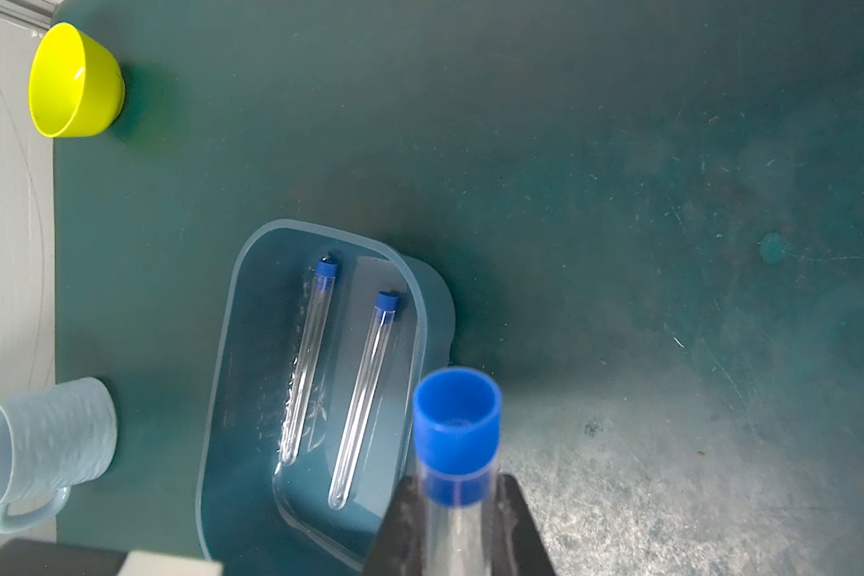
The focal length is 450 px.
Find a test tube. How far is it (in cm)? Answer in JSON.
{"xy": [384, 310], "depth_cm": 33.9}
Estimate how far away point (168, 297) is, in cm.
46.5
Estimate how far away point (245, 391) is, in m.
0.35
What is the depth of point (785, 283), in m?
0.23
